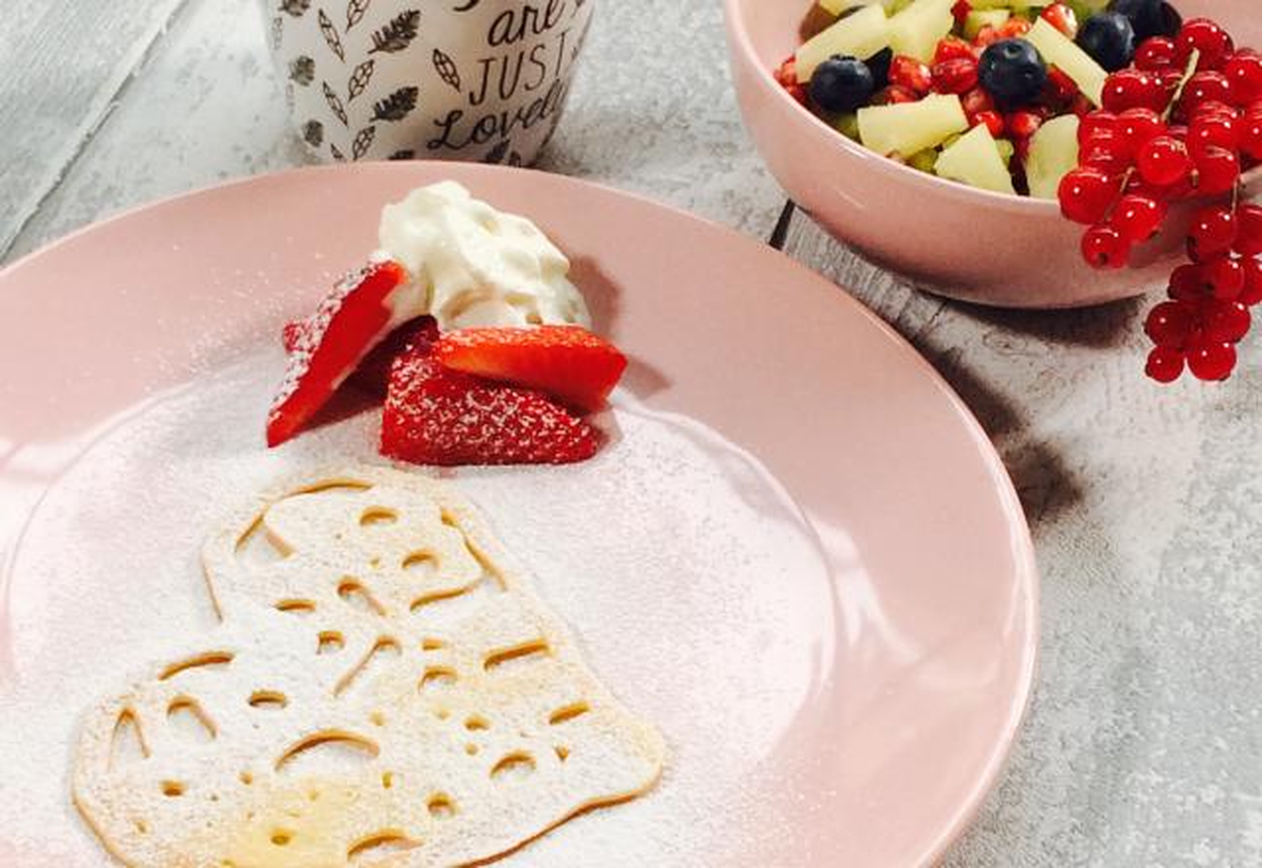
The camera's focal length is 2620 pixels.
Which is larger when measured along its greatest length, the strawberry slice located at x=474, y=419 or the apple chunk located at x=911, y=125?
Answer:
strawberry slice
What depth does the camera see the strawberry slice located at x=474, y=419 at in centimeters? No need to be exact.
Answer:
52
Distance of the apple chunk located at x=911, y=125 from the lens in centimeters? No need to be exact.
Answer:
54
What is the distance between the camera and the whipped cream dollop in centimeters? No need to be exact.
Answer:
52
